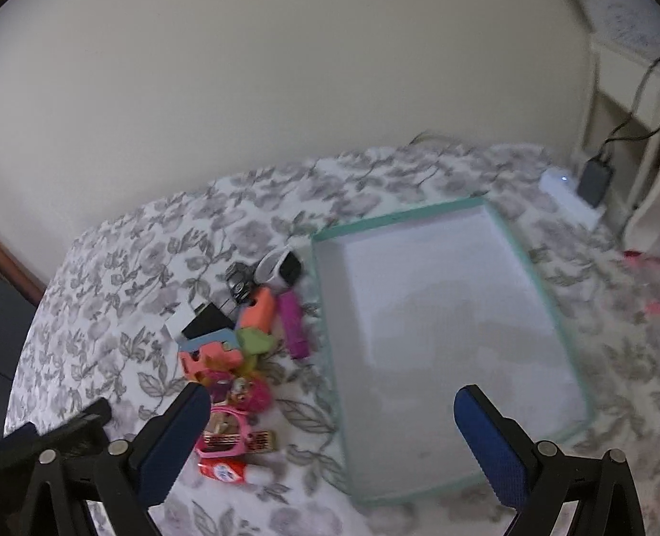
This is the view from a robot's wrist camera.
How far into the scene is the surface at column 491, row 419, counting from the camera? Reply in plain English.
Looks like 7.4cm.
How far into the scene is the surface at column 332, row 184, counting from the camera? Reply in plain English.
Looks like 45.2cm.
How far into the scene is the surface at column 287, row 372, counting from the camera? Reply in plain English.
Looks like 27.9cm.
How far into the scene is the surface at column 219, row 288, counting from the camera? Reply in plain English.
Looks like 37.1cm.
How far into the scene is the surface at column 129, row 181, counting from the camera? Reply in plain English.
Looks like 58.4cm.
